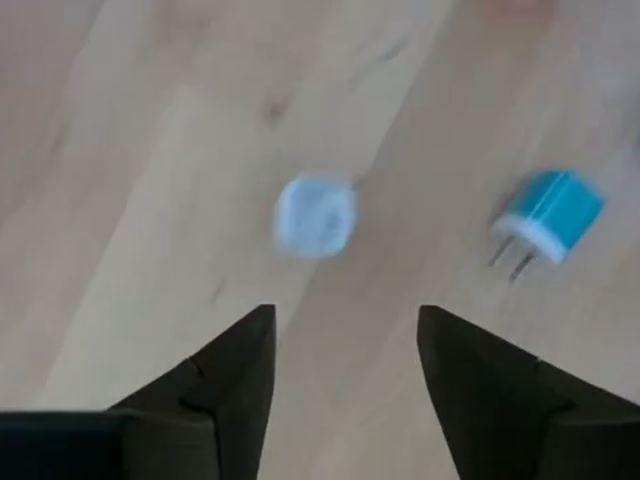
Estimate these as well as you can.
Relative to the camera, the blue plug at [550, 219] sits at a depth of 18.8 centimetres.
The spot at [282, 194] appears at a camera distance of 20.4 centimetres.
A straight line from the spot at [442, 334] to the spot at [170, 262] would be 14.8 centimetres long.
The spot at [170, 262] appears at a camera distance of 20.2 centimetres.
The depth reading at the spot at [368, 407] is 22.0 centimetres.
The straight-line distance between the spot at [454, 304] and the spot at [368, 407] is 6.8 centimetres.
